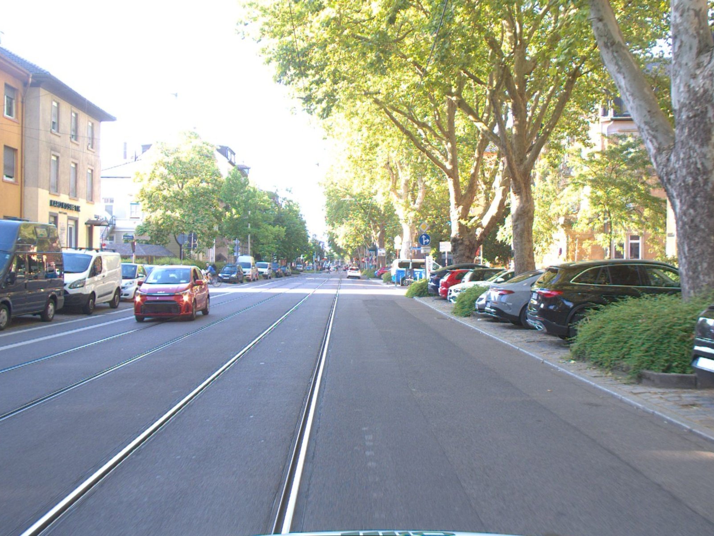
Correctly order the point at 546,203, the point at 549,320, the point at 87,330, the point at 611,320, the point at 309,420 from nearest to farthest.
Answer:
1. the point at 309,420
2. the point at 611,320
3. the point at 549,320
4. the point at 87,330
5. the point at 546,203

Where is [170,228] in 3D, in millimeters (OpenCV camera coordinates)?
(-17228, -3523, 66520)

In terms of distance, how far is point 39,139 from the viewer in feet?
116

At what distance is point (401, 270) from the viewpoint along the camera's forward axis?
188 ft

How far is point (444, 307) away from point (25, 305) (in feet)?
49.0

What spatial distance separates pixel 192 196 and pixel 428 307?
45.4m

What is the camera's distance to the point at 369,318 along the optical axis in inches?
845

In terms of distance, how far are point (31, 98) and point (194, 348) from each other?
2700cm

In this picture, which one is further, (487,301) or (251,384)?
(487,301)

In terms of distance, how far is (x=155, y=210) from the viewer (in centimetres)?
6910

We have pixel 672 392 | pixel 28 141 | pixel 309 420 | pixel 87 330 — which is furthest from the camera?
pixel 28 141

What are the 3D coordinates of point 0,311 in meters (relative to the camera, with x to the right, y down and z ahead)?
(-8.70, 1.03, 17.64)

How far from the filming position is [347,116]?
36925 mm

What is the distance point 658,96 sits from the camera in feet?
41.9

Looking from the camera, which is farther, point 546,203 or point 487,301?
point 546,203

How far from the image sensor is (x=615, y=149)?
136 ft

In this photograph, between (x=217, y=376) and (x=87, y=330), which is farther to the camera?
(x=87, y=330)

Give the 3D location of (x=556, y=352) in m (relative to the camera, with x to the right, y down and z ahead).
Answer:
(3.71, 1.49, 13.41)

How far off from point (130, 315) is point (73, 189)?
1901 centimetres

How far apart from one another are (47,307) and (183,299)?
406 cm

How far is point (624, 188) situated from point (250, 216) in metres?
34.4

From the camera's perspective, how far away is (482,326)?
1942 centimetres

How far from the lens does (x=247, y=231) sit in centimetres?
6752
